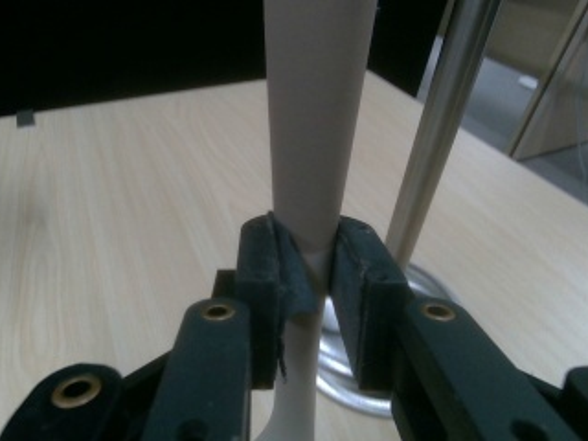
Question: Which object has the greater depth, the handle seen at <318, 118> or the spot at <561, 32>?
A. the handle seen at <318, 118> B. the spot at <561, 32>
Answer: B.

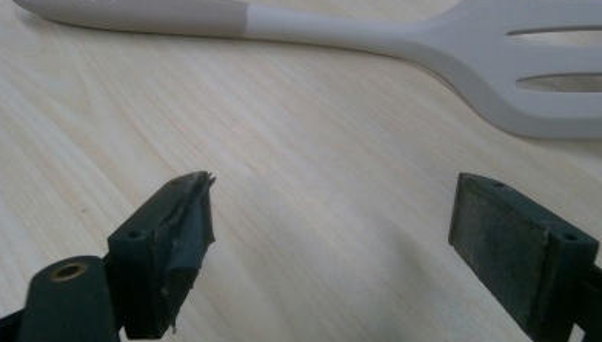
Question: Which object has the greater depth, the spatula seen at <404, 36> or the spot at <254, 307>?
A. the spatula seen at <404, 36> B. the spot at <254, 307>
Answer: A.

